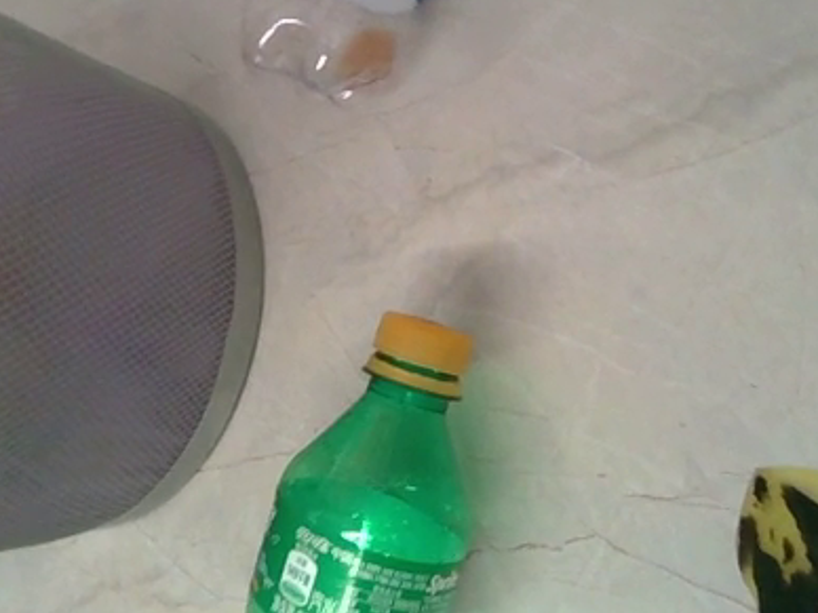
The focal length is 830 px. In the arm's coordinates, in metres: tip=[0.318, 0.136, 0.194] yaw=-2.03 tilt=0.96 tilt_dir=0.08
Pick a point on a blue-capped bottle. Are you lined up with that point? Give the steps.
Blue-capped bottle: at (332, 15)
Spot straight below the gripper: (710, 489)
Offset right in the picture ≈ -0.095 m
Offset up in the picture ≈ 0.164 m
Picture right, in the arm's axes = (cos(yaw), sin(yaw)) = (cos(-2.03), sin(-2.03)) = (-0.443, -0.896)
Picture up, in the arm's axes = (-sin(yaw), cos(yaw)) = (0.896, -0.443)
Move = offset right * picture right + offset up * picture up = -0.095 * (-0.443, -0.896) + 0.164 * (0.896, -0.443) = (0.189, 0.012) m
New position = tip + move = (0.318, 0.136) + (0.189, 0.012) = (0.507, 0.148) m
Distance to move = sqrt(0.189^2 + 0.012^2) = 0.189 m
Lined up (within 0.02 m)? 0.189 >= 0.02, so no
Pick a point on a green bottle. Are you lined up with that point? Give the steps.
Green bottle: at (363, 548)
Spot straight below the gripper: (710, 489)
Offset right in the picture ≈ -0.081 m
Offset up in the picture ≈ -0.016 m
Picture right, in the arm's axes = (cos(yaw), sin(yaw)) = (cos(-2.03), sin(-2.03)) = (-0.443, -0.896)
Picture up, in the arm's axes = (-sin(yaw), cos(yaw)) = (0.896, -0.443)
Move = offset right * picture right + offset up * picture up = -0.081 * (-0.443, -0.896) + (-0.016) * (0.896, -0.443) = (0.022, 0.080) m
New position = tip + move = (0.318, 0.136) + (0.022, 0.080) = (0.340, 0.216) m
Distance to move = sqrt(0.022^2 + 0.080^2) = 0.083 m
Lined up (within 0.02 m)? 0.083 >= 0.02, so no
